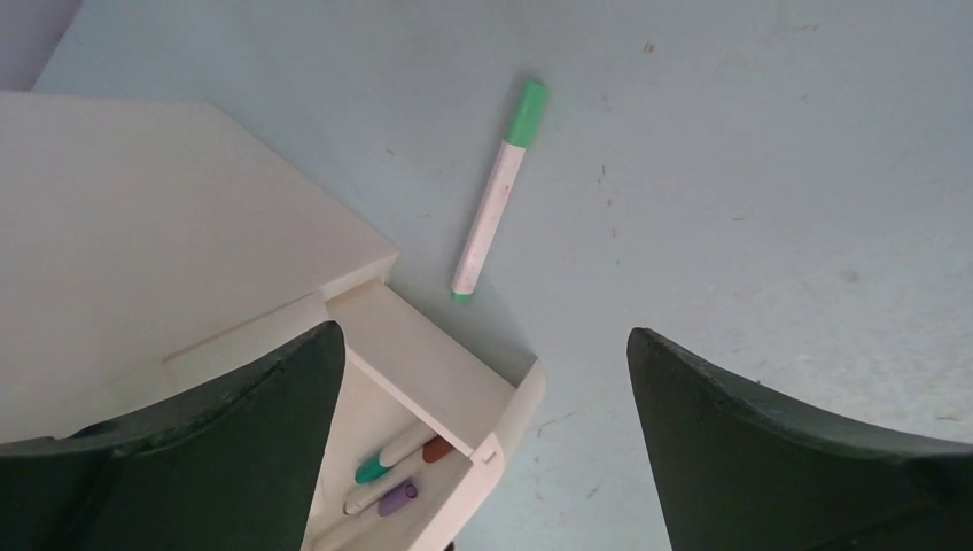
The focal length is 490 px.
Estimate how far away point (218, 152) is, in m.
0.269
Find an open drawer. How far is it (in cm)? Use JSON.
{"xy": [425, 367], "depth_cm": 24.8}
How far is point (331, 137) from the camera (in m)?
0.288
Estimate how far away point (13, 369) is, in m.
0.134
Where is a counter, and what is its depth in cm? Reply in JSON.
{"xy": [780, 172], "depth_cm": 21.4}
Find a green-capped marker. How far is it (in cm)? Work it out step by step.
Pixel: (496, 196)
Edge pixels: (457, 300), (539, 81)
Span in the image = √((539 − 457)² + (300 − 81)²) = 234 px
Actual span ≈ 12.2 cm
Distance from the camera = focal length × actual span / span in the image = 490 × 12.2 / 234 = 25.5 cm
